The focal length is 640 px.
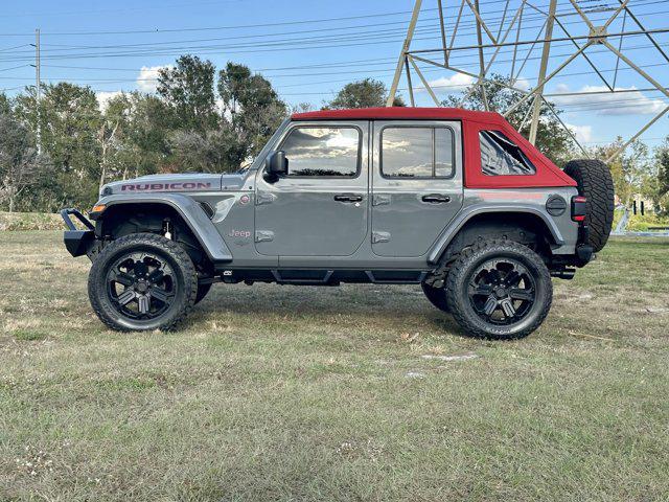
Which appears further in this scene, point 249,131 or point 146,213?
point 249,131

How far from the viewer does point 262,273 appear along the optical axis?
5.68 m

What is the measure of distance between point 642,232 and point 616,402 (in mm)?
22230

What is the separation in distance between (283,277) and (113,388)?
2183 mm

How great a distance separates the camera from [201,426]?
3.18m

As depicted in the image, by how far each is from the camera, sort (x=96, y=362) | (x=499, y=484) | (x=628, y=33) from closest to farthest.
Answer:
(x=499, y=484) → (x=96, y=362) → (x=628, y=33)

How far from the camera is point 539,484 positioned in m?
2.64

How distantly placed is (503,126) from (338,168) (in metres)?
1.55

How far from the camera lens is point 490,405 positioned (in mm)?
3547

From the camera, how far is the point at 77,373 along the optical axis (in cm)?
400

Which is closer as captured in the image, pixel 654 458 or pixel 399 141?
pixel 654 458

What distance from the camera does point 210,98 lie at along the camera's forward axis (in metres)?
44.6

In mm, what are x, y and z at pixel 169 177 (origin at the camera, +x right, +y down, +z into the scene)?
(-1488, -666, 5777)

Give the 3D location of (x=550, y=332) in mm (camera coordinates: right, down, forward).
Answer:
(2004, 752, 5934)

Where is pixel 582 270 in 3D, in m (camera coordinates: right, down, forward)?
(4.26, 0.33, 10.98)

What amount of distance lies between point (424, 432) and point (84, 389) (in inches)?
78.2

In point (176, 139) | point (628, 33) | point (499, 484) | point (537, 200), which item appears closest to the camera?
point (499, 484)

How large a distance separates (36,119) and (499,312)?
51.9m

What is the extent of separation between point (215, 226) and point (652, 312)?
192 inches

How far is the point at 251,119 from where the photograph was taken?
41.6 m

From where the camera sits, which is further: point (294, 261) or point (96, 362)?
point (294, 261)

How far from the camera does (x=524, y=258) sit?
543 centimetres

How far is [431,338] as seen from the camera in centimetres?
554
